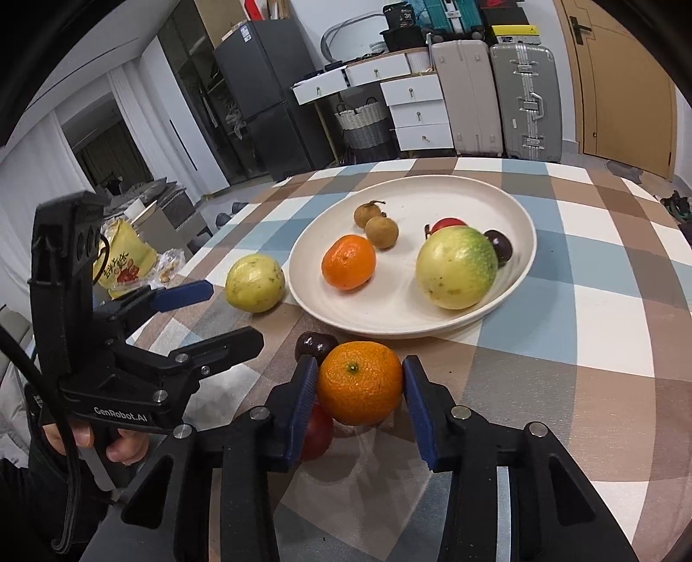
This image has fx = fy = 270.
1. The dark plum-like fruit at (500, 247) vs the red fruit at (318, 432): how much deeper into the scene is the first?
The offset in depth of the dark plum-like fruit at (500, 247) relative to the red fruit at (318, 432) is 0.048 meters.
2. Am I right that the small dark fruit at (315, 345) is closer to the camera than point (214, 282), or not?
Yes
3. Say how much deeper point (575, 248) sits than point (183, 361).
The distance from the camera to point (575, 248) exceeds that to point (183, 361) by 0.062 meters.
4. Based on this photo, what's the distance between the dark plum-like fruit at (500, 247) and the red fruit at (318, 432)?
The real-world distance between the dark plum-like fruit at (500, 247) and the red fruit at (318, 432) is approximately 0.158 meters.
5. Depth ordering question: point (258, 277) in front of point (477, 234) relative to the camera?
No
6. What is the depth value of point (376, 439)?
Point (376, 439) lies at roughly 0.126 meters from the camera.
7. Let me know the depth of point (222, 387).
The z-distance from the camera to point (222, 387) is 0.179 meters.
